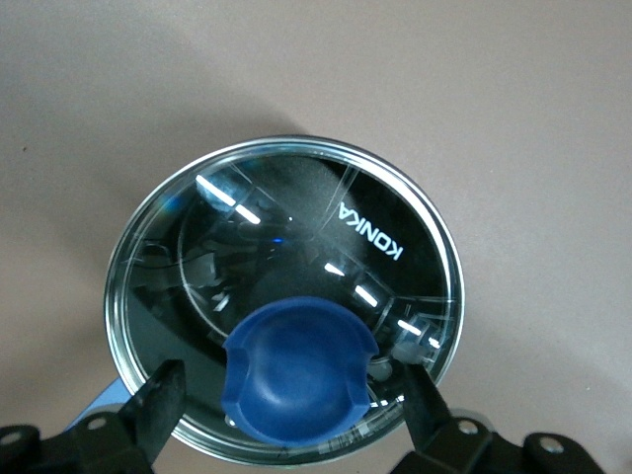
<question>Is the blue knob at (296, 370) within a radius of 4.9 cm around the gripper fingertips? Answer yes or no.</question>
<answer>yes</answer>
